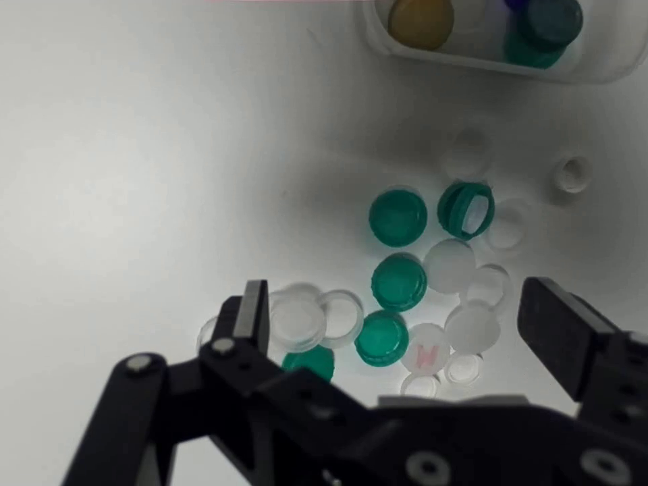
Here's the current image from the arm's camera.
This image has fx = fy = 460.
Q1. please estimate depth for point (567, 401)
a: 3 in
b: 5 in
c: 16 in
d: 9 in
A1. c

Q2. Identify the one closer to the camera: point (50, 275) or point (638, 87).
a: point (638, 87)
b: point (50, 275)
A2. b

Q3. Of point (9, 266) and point (356, 305), which is a longer way from the camera?
a: point (356, 305)
b: point (9, 266)
A3. a

Q4. How far is point (195, 186) from where the picture was taken?
a: 97 in
b: 12 in
c: 48 in
d: 23 in
A4. b

Q5. What's the camera's distance to point (279, 276)?
a: 26 in
b: 18 in
c: 13 in
A5. c

